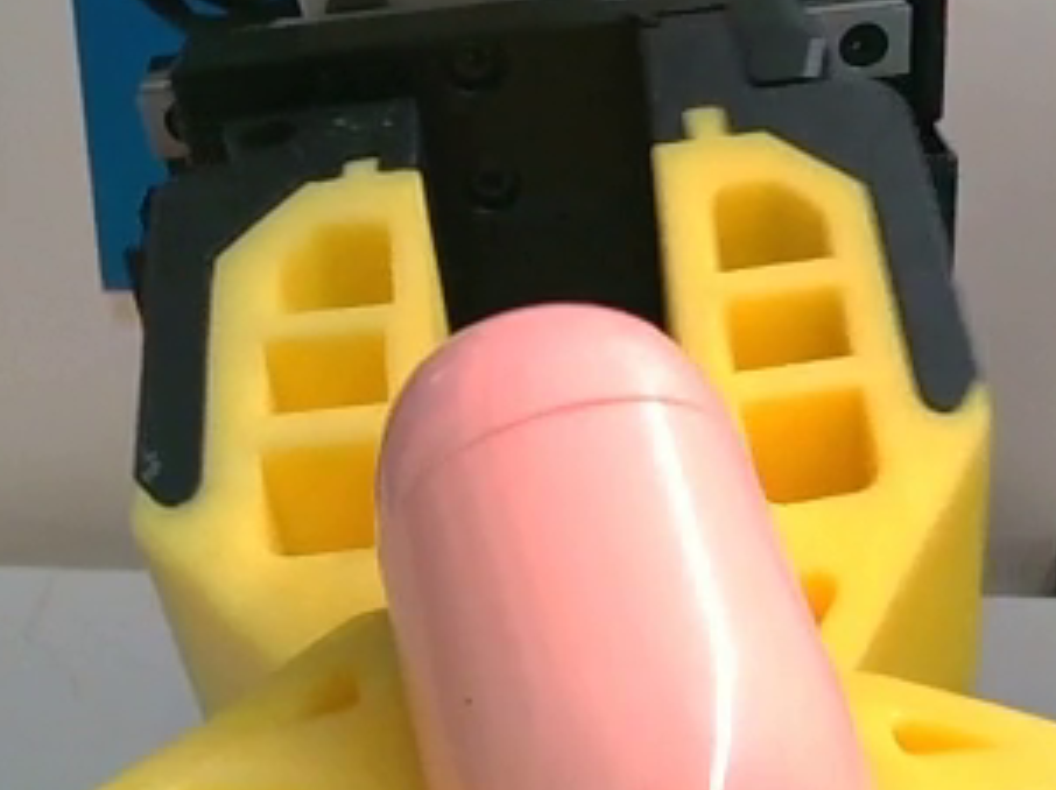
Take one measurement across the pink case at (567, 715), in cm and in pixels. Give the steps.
Real size ≈ 2.0 cm
Opposite edges: (422, 752), (822, 653)
Apparent size = √((822 - 422)² + (752 - 653)²) = 412 px
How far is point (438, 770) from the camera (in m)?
0.065
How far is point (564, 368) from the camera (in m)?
0.072
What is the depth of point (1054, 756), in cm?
7.3
